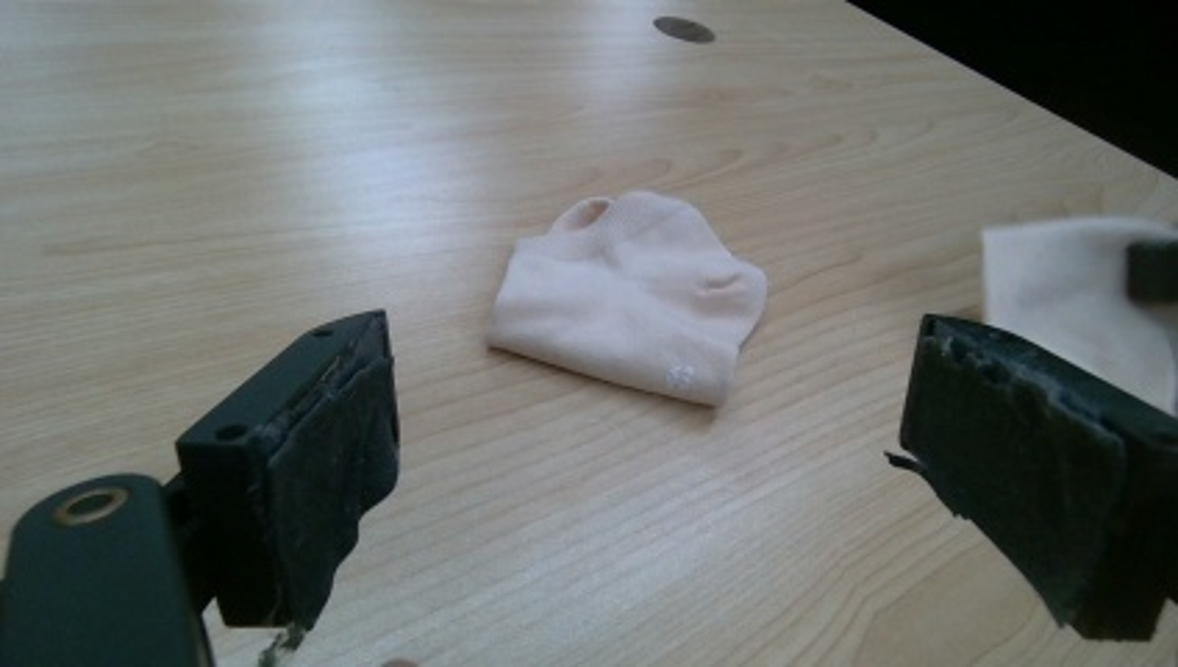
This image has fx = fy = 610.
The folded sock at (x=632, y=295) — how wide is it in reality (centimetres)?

9.3

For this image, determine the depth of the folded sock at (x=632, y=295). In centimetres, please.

21.1

